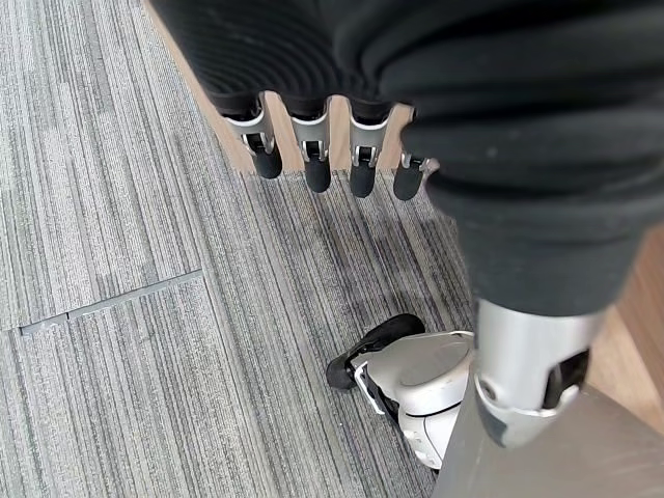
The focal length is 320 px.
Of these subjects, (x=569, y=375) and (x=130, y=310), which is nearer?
(x=569, y=375)

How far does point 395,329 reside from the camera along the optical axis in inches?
21.15

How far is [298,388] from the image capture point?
53.5cm

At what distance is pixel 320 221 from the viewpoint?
0.603 metres

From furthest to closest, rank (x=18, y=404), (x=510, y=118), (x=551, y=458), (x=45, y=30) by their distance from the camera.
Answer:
(x=45, y=30)
(x=18, y=404)
(x=551, y=458)
(x=510, y=118)

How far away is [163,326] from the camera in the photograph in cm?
54.4

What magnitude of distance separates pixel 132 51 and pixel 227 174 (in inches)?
13.81

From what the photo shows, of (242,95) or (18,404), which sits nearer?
(242,95)

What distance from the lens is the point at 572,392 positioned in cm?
7.5

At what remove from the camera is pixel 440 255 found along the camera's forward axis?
59.8 cm

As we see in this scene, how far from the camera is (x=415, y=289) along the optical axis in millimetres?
582

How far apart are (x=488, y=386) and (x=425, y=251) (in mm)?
531

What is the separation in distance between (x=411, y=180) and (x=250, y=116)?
79 millimetres

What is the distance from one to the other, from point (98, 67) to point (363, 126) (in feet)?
2.603

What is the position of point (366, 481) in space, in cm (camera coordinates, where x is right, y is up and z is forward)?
(4.3, -34.0, 51.0)

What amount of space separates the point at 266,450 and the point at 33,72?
85.8 cm

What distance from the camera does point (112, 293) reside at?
1.810 ft

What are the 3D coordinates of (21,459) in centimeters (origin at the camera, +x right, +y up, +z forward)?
(-49.1, -30.0, 49.1)

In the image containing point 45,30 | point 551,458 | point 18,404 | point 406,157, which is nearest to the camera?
point 551,458

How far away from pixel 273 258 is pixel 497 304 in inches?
21.03

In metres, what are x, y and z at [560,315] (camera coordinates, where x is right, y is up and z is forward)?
(0.043, -0.010, 0.064)

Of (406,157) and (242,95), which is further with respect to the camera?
(406,157)

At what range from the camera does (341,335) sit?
1.829 feet
